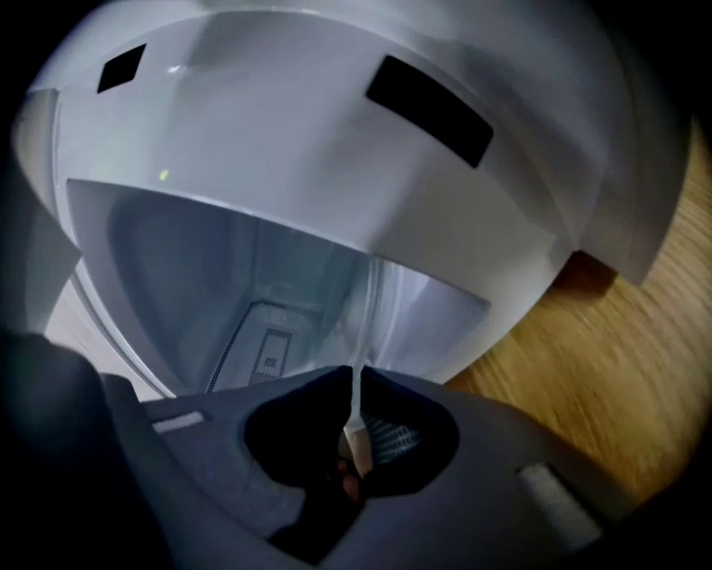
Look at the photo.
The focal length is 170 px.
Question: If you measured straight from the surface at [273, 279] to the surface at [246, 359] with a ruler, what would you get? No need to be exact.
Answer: Approximately 17 centimetres

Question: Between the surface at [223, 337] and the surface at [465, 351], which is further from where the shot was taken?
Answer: The surface at [223, 337]

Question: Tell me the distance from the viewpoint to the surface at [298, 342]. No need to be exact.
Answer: Approximately 33 centimetres

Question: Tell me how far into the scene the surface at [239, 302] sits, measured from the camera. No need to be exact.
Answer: Approximately 29 centimetres

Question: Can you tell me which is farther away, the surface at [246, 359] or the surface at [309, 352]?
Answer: The surface at [309, 352]

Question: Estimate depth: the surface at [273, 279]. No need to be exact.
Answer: Approximately 34 centimetres

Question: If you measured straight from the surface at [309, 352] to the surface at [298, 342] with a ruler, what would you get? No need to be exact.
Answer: Approximately 3 centimetres

